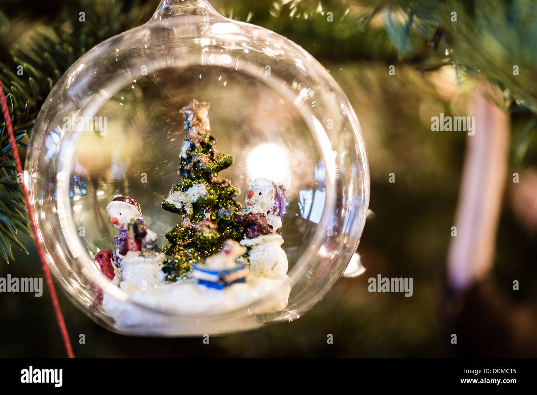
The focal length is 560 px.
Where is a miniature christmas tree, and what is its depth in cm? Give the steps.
Location: (199, 198)
Edges: (189, 271), (205, 103)
Apparent span = sqrt((205 - 189)^2 + (271 - 103)^2) = 169 px
Real span ≈ 3.9 cm
Distance = focal length * real span / apparent span = 560 * 3.9 / 169 = 12.9 cm
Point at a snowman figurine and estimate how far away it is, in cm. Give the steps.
Location: (265, 228)
Edges: (261, 177), (267, 276)
Apparent span = sqrt((267 - 261)^2 + (276 - 177)^2) = 99 px
Real span ≈ 2.3 cm
Distance = focal length * real span / apparent span = 560 * 2.3 / 99 = 13.0 cm
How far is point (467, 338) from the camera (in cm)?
16.8
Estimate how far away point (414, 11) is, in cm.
10.6
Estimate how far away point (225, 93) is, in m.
0.127
